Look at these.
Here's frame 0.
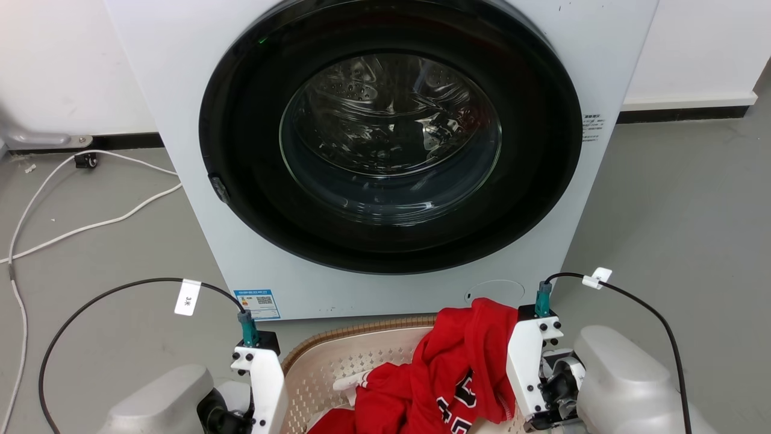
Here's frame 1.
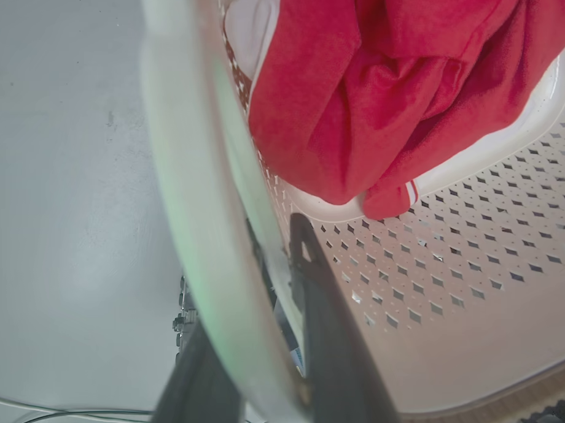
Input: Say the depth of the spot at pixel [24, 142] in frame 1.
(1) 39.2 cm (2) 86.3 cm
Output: 1
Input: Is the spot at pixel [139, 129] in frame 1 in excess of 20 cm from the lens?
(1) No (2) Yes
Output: 2
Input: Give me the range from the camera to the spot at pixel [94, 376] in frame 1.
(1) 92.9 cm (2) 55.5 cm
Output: 2
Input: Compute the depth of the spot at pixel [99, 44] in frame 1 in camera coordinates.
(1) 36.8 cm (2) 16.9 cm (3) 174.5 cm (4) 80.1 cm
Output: 1
